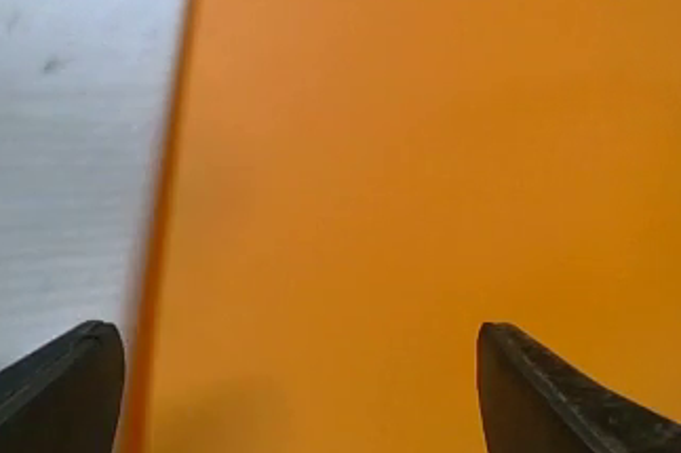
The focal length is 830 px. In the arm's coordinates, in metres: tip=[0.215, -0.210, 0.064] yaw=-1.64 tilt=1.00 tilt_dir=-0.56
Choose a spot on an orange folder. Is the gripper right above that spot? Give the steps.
Orange folder: at (494, 85)
Going straight down, the gripper lands at: (170, 311)
Gap right in the image ≈ 0.105 m
Gap up in the image ≈ 0.060 m
Image right, in the arm's axes = (cos(yaw), sin(yaw)) = (cos(-1.64), sin(-1.64)) = (-0.069, -0.998)
Image up, in the arm's axes = (-sin(yaw), cos(yaw)) = (0.998, -0.069)
Move = gap right · image right + gap up · image up = 0.105 · (-0.069, -0.998) + 0.060 · (0.998, -0.069) = (0.053, -0.109) m
New position = tip + move = (0.215, -0.210) + (0.053, -0.109) = (0.268, -0.319) m
Distance to move = √(0.053² + (-0.109)²) = 0.121 m
Lined up (within 0.02 m)? 0.121 ≥ 0.02, so no
